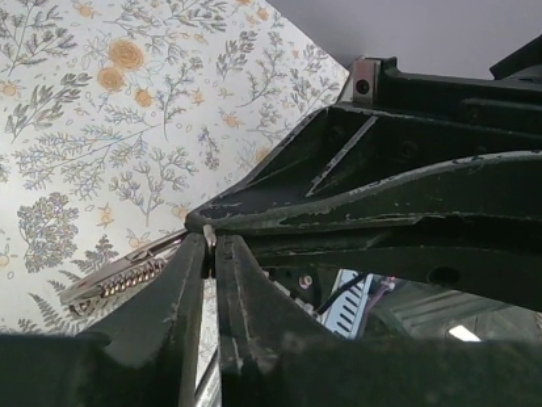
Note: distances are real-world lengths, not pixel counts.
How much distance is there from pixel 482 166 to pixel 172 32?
0.511m

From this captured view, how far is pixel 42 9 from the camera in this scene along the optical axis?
503mm

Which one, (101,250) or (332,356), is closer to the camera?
(332,356)

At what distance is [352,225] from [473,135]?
0.165 feet

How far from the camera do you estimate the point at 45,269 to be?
41.0 centimetres

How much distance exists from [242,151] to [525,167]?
44.4cm

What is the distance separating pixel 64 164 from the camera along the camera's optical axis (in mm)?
453

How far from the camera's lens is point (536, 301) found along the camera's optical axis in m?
0.164

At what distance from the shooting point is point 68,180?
45.0 cm

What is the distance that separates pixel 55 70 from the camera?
484 mm

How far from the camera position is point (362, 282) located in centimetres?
60.2

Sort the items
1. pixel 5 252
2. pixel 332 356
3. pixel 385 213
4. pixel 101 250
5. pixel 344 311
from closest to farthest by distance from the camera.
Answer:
pixel 332 356 < pixel 385 213 < pixel 5 252 < pixel 101 250 < pixel 344 311

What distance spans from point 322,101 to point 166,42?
0.740ft

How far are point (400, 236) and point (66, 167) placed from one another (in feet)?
1.217

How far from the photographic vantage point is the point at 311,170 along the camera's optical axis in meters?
0.186

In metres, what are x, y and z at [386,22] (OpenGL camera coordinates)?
(0.164, 0.259, -0.738)

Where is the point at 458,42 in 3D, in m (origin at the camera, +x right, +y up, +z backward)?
(0.261, 0.225, -0.730)

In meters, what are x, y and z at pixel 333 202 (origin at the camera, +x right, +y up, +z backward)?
(0.019, 0.000, -0.158)

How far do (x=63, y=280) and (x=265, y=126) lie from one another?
303mm

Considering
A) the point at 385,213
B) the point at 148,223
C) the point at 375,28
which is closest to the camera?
the point at 385,213

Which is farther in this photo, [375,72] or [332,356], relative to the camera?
[375,72]

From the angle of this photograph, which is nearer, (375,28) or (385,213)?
(385,213)

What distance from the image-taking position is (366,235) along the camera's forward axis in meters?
0.164
